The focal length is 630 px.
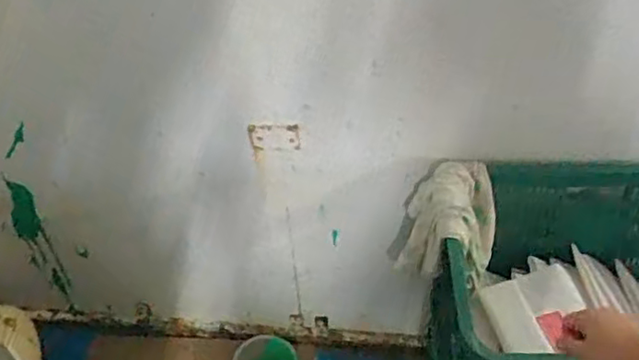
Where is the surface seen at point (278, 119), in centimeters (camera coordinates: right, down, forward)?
(-7.3, -10.8, 112.2)

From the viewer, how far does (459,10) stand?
95.5 cm

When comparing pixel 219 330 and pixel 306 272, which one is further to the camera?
pixel 219 330

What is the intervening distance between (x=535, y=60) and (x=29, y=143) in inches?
37.31

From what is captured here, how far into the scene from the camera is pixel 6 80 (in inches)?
43.78

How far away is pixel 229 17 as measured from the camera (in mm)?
1028

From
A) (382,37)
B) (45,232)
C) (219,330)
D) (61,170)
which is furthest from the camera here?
(219,330)

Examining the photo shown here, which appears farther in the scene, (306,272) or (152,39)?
(306,272)

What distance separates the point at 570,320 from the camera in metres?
0.699

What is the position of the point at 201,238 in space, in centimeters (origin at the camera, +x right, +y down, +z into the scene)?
(-25.8, 12.6, 137.6)

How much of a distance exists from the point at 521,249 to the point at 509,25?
15.85 inches

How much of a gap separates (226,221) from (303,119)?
13.02 inches

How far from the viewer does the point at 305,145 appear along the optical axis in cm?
114.2

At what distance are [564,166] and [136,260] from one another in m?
0.946

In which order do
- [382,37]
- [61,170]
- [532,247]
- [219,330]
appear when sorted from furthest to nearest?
1. [219,330]
2. [61,170]
3. [532,247]
4. [382,37]

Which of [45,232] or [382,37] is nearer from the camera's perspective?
[382,37]

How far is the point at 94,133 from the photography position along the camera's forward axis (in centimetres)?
118.3

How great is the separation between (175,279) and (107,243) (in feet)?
0.575

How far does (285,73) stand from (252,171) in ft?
0.718

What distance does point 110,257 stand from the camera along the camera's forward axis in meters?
1.467

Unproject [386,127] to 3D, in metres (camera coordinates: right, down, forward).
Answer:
(0.115, -0.091, 1.091)

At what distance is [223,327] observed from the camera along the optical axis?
1.561m

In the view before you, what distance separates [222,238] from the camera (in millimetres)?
1363
